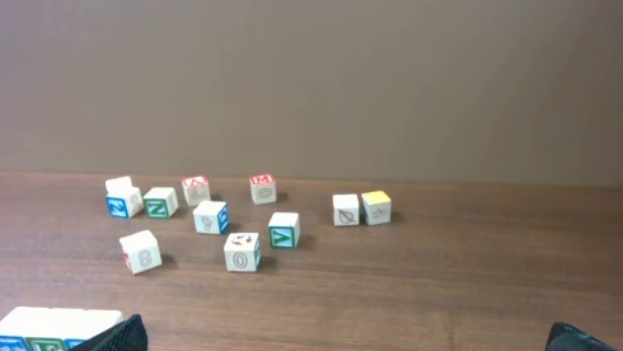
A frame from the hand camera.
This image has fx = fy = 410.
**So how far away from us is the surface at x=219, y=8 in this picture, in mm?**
563 mm

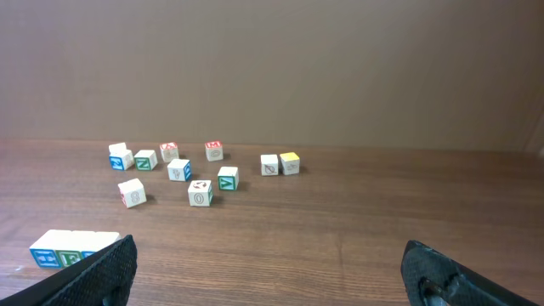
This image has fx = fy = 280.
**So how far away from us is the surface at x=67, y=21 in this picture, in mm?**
548 mm

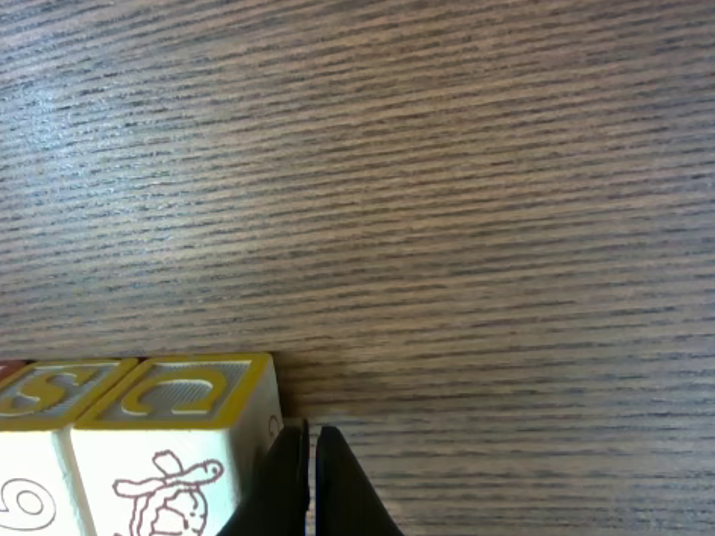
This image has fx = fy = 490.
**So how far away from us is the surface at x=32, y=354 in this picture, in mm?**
110 mm

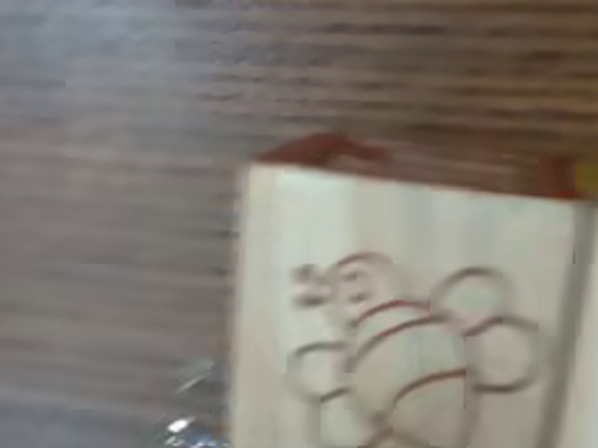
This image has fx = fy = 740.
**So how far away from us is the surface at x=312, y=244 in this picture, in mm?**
66 mm

